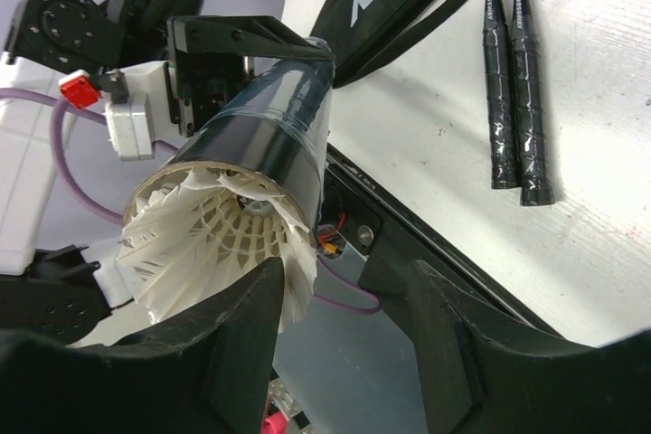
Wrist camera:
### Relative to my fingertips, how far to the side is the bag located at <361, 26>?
1.6 centimeters right.

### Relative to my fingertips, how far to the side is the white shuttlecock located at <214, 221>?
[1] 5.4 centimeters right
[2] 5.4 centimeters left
2

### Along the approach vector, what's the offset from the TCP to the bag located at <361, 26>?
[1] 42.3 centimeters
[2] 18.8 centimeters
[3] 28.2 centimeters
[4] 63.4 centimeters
1

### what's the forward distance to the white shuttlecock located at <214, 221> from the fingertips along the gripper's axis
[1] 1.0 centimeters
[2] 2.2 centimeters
2

